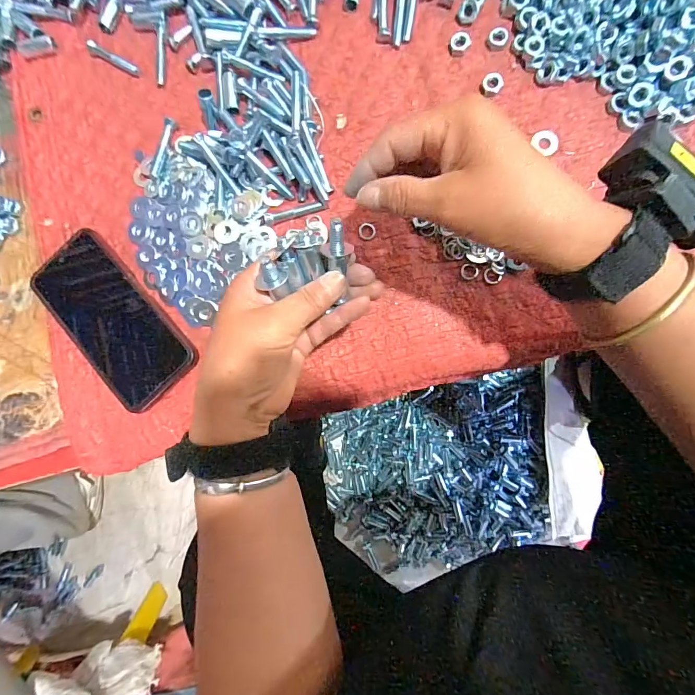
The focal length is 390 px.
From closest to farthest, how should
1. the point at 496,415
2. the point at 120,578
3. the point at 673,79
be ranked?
1. the point at 673,79
2. the point at 496,415
3. the point at 120,578

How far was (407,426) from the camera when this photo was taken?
0.690 meters

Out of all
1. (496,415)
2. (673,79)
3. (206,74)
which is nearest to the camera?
(673,79)

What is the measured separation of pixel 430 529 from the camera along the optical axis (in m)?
0.714

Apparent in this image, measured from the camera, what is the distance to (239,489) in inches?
9.13

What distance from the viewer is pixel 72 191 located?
1.229 feet

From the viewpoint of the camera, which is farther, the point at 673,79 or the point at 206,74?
the point at 206,74

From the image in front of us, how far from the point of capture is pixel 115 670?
0.602 metres

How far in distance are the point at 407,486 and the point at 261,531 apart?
49.9 centimetres

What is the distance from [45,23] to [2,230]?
211 millimetres

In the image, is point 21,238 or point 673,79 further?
point 21,238

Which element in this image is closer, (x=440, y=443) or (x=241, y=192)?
(x=241, y=192)

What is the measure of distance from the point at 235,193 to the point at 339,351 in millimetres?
170

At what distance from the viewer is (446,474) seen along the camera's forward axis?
2.178 feet

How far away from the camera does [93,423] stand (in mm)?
352

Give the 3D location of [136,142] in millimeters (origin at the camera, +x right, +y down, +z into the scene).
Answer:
(-204, -198, 375)

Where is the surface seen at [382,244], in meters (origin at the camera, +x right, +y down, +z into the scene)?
(0.030, -0.089, 0.334)

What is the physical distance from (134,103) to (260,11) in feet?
0.479

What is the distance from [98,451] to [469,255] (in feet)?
1.224

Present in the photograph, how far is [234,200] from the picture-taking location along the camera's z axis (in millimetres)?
346

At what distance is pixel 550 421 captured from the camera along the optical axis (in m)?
0.673

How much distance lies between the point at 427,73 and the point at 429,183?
0.206 meters

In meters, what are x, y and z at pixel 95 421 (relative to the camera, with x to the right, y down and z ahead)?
(-0.228, 0.067, 0.352)
